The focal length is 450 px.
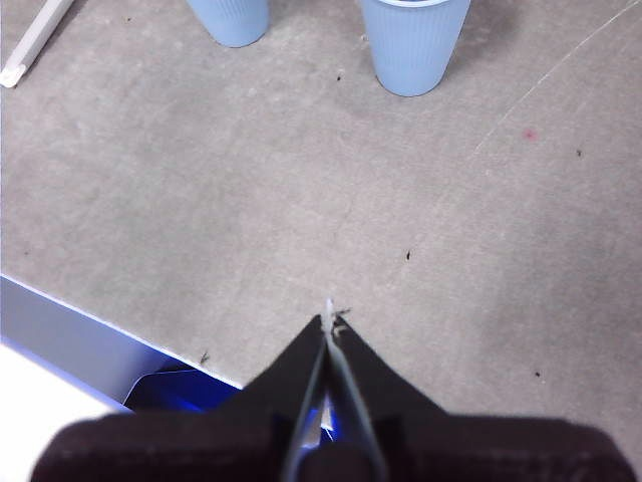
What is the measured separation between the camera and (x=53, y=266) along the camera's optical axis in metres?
0.36

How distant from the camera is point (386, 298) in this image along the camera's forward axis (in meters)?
0.32

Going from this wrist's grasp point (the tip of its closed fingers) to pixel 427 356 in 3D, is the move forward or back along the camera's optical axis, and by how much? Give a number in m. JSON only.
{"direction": "forward", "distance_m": 0.174}

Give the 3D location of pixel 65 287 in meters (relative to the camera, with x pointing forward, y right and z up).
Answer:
(0.353, -0.205, -0.037)

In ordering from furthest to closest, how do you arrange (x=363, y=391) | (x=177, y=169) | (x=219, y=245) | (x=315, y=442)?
(x=177, y=169), (x=219, y=245), (x=315, y=442), (x=363, y=391)

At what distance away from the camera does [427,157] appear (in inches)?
13.88

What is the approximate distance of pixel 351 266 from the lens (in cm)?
33.3

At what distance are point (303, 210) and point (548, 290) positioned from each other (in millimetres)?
184

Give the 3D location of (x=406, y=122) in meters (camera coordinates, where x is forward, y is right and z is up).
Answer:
(0.364, 0.062, 0.094)

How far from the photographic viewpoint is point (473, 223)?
33.2 centimetres

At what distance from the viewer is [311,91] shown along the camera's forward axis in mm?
383

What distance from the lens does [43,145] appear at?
398mm

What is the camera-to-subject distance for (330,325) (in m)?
0.12

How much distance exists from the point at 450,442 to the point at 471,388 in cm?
26.7

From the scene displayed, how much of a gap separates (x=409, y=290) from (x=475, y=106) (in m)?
0.16

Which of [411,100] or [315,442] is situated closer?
[315,442]

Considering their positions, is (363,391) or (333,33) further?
(333,33)

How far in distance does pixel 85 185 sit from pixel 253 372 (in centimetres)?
21.4

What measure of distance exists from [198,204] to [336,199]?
11.2 cm

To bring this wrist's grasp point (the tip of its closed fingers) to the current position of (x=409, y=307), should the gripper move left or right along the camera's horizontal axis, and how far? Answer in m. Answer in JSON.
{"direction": "right", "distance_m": 0.057}

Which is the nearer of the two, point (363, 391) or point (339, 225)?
point (363, 391)

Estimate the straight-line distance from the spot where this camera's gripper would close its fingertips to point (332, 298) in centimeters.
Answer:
19.5

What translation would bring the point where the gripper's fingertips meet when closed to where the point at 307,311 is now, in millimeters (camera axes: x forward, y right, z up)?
(193, -15, -26)

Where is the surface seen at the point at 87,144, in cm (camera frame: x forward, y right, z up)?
(39.3, -20.8, 8.2)

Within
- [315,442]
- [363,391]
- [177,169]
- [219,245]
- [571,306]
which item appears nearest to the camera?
[363,391]

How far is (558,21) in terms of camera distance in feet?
1.23

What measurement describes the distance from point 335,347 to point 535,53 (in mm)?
356
